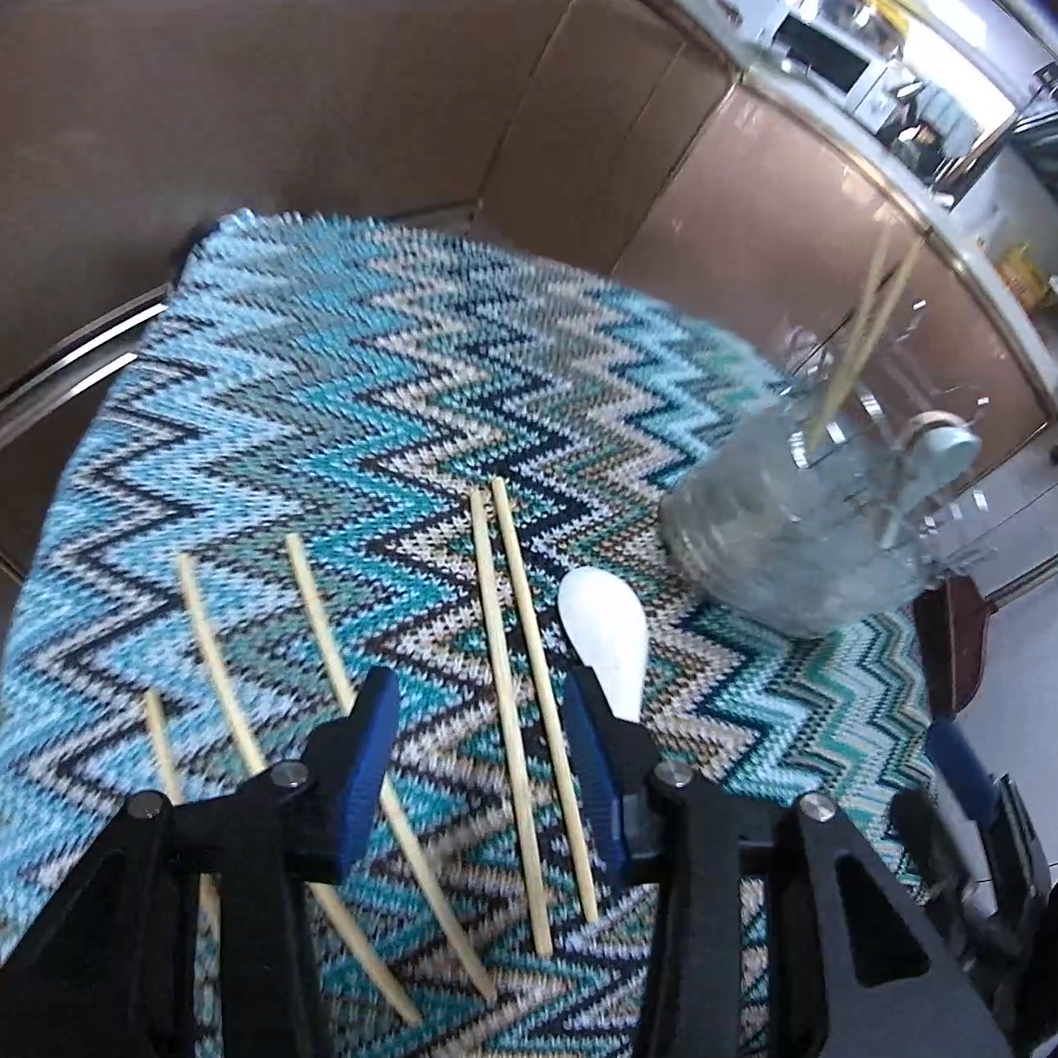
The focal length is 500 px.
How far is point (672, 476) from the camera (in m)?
0.274
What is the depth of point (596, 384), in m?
0.287
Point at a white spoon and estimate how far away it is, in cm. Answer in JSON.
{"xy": [601, 611], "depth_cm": 21.2}
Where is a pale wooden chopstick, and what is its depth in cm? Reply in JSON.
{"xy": [401, 828], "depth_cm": 15.2}
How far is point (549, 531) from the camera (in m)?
0.227
